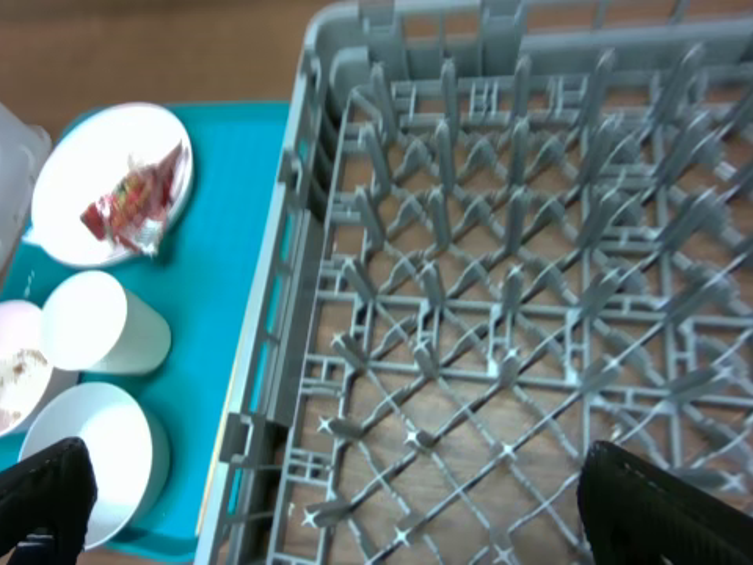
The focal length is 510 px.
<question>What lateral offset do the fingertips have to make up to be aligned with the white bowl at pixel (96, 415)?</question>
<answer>Left by 0.204 meters.</answer>
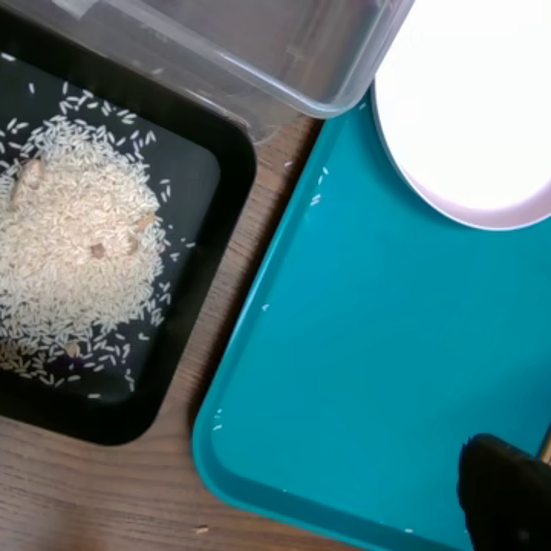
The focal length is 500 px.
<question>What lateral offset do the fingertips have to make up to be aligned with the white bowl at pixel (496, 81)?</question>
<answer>Right by 0.189 meters.</answer>
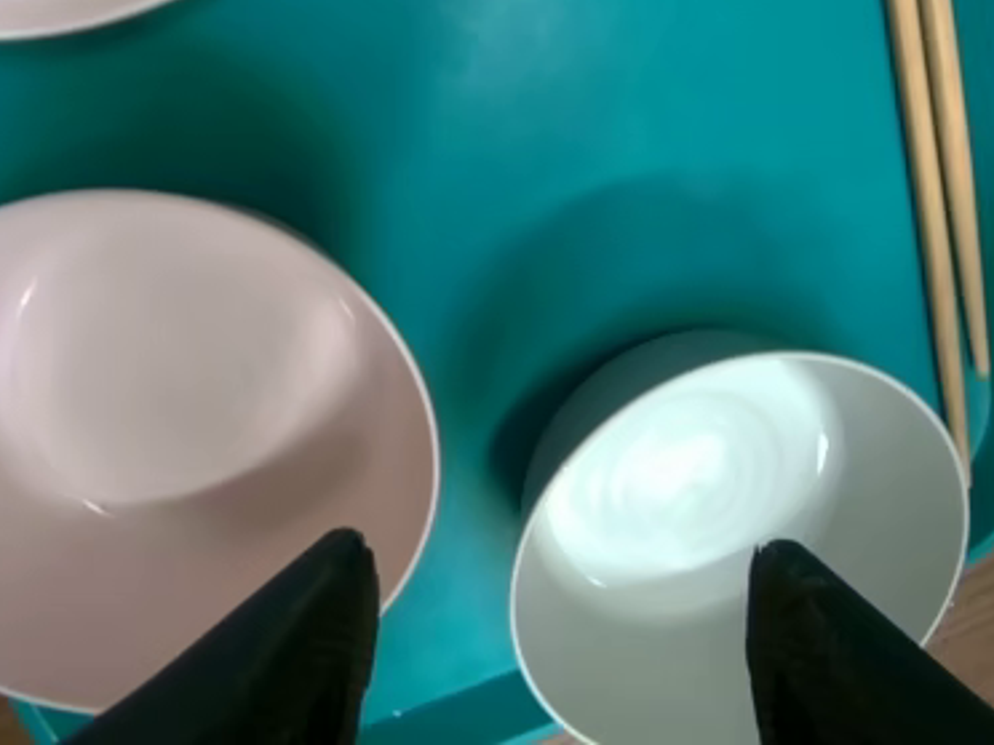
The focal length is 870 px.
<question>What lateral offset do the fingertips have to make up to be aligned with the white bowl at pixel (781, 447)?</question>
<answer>Right by 0.064 meters.</answer>
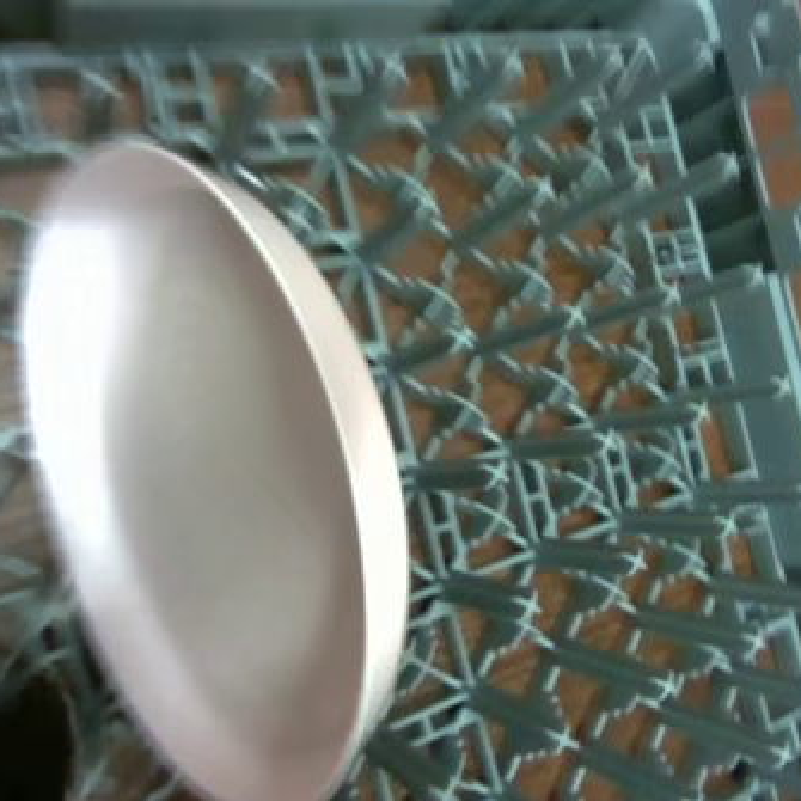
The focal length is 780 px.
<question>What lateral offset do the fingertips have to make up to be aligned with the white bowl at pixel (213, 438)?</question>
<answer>Left by 0.065 meters.</answer>
